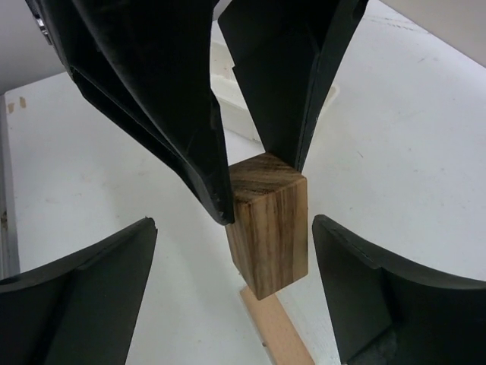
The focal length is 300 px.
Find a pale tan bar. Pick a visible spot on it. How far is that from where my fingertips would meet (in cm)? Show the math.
Where the fingertips would meet: at (234, 223), depth ≈ 14.9 cm
Pale tan bar: at (277, 331), depth ≈ 27.9 cm
Ahead = object depth − fingertip depth = 27.9 − 14.9 = 13.0 cm
Right of the fingertips ≈ 3.6 cm
Down from the fingertips ≈ 11.8 cm
Distance = √(ahead² + right² + down²) = √(13.0² + 3.6² + 11.8²) = 17.9 cm
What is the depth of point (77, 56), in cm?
8.4
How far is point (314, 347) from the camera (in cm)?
27.1
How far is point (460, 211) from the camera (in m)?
0.33
